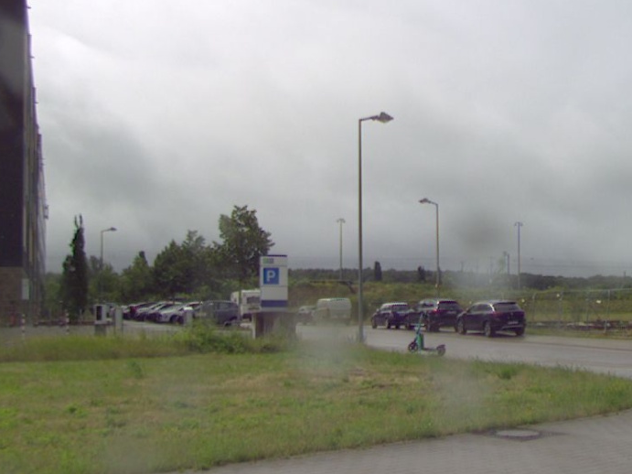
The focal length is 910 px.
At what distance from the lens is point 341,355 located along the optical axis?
76.6 ft

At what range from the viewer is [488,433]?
902cm

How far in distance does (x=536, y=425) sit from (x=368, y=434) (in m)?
2.08

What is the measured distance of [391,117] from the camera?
98.9 ft

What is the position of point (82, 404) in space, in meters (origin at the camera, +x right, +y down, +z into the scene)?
(-2.97, 2.08, 11.65)

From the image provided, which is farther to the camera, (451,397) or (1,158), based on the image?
(1,158)

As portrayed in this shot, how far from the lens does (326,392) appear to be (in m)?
14.3

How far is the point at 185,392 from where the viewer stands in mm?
14059

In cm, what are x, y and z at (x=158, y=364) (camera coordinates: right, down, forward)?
(-351, 277, 2041)

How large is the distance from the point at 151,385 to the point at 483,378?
6096 millimetres

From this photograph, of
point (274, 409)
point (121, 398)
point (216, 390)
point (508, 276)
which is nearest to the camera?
point (274, 409)

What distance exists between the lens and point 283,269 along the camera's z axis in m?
33.0

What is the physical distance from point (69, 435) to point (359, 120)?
69.6 feet

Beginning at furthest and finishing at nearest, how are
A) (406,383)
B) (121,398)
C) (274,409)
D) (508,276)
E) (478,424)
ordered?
1. (508,276)
2. (406,383)
3. (121,398)
4. (274,409)
5. (478,424)

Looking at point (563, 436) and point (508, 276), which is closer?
point (563, 436)

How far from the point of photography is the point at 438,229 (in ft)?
179

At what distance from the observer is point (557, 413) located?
1039cm

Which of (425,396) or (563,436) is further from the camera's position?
(425,396)

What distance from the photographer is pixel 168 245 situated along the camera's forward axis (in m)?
68.1

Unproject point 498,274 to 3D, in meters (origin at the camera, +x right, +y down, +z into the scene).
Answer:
(13.75, 2.69, 67.96)

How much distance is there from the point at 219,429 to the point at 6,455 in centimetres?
240

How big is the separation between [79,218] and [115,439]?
44.0m

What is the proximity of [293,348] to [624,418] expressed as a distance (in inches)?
672
